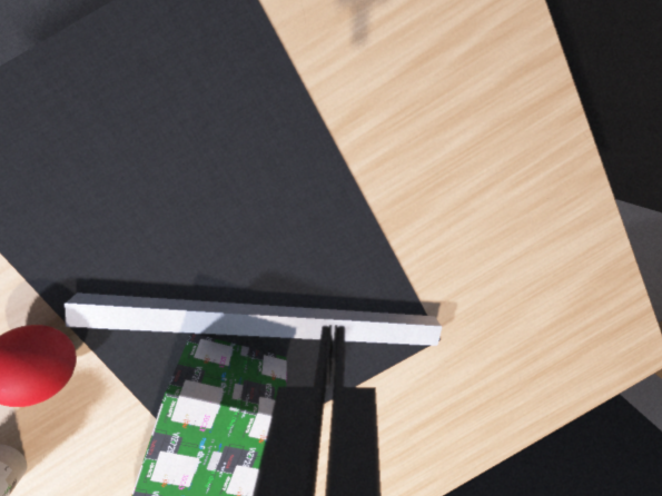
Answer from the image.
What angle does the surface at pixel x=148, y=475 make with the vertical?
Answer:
90°
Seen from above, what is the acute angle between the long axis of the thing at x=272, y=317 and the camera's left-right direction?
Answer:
8°
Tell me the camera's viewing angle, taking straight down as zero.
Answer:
20°
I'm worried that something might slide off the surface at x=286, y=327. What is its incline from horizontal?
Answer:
0°
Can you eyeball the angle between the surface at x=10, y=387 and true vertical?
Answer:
82°
